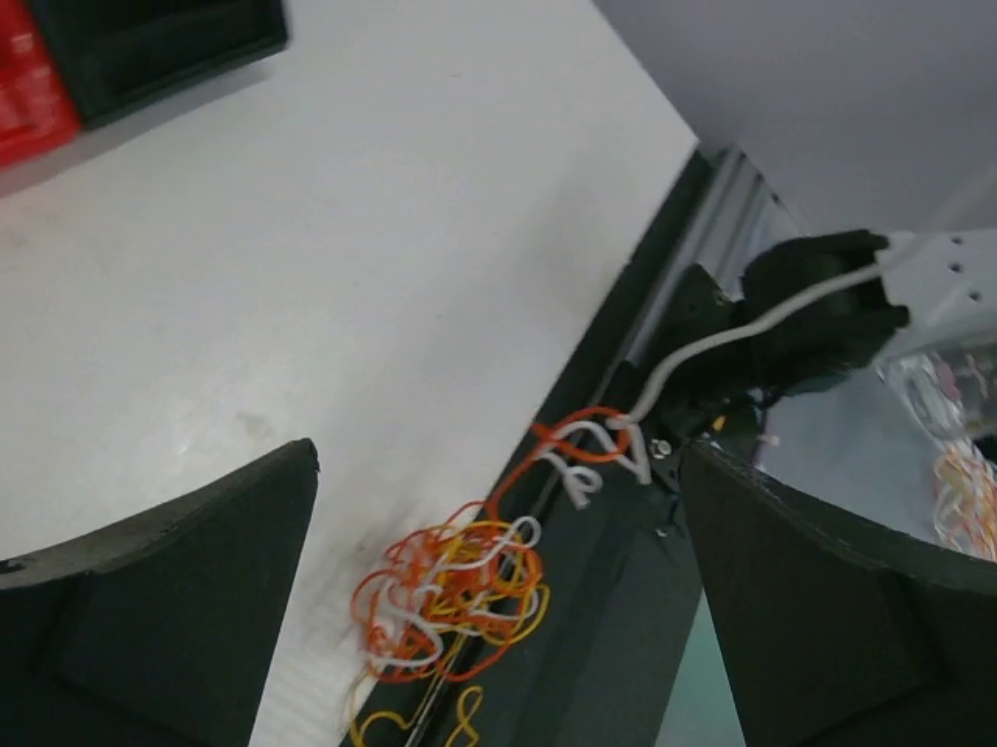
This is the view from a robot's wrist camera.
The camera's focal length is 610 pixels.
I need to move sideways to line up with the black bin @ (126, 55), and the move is 0.150 metres to the left.
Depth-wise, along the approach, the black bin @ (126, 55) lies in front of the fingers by 0.174 metres.
